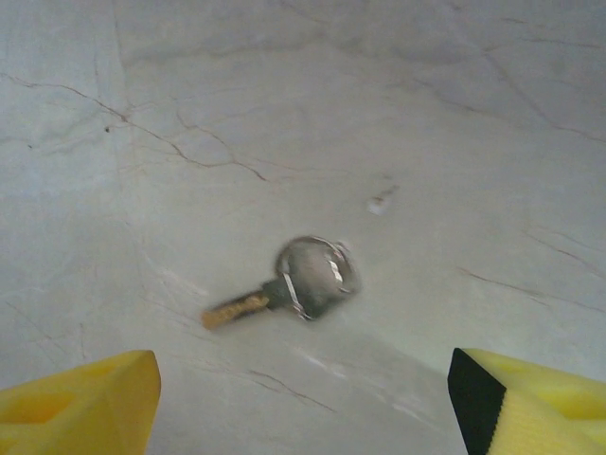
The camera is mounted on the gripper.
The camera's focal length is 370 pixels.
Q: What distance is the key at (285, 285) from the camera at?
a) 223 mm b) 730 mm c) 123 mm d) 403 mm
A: c
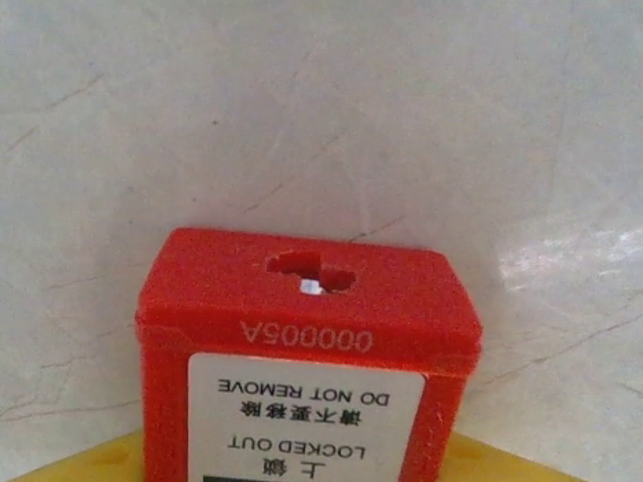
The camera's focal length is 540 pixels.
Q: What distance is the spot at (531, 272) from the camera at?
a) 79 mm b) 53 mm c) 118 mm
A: a
